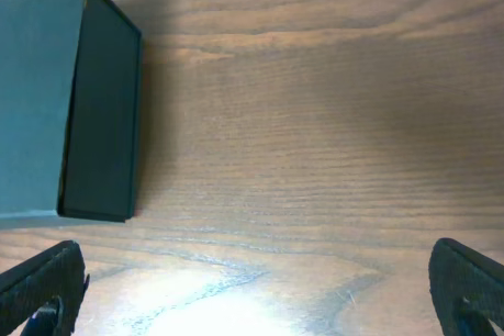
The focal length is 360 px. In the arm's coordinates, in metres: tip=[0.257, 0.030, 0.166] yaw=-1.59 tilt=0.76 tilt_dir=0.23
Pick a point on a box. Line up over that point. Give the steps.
Box: at (21, 60)
Where the gripper would land: (309, 255)
Gap right in the picture ≈ -0.195 m
Gap up in the picture ≈ 0.134 m
Picture right, in the arm's axes = (cos(yaw), sin(yaw)) = (cos(-1.59), sin(-1.59)) = (-0.019, -1.000)
Picture up, in the arm's axes = (-sin(yaw), cos(yaw)) = (1.000, -0.019)
Move = gap right × picture right + gap up × picture up = -0.195 × (-0.019, -1.000) + 0.134 × (1.000, -0.019) = (0.138, 0.192) m
Target = tip + move = (0.257, 0.030) + (0.138, 0.192) = (0.395, 0.222) m
Distance to move = √(0.138² + 0.192²) = 0.236 m
Lined up already (within 0.02 m)? 0.236 ≥ 0.02, so no
